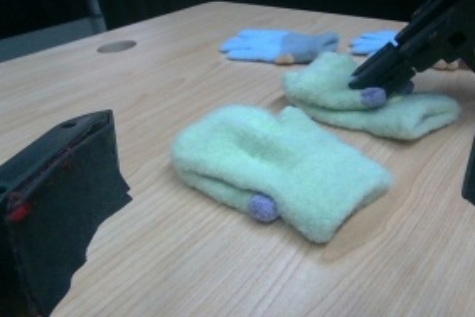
The distance between the lens and the blue glove @ x=272, y=46 is 0.393 m.
The pale green mitten @ x=256, y=157 is roughly 0.107 m across.
The real-world distance between the small purple pompom @ x=263, y=206 and the blue glove @ x=272, y=46 is approximately 0.248 m.
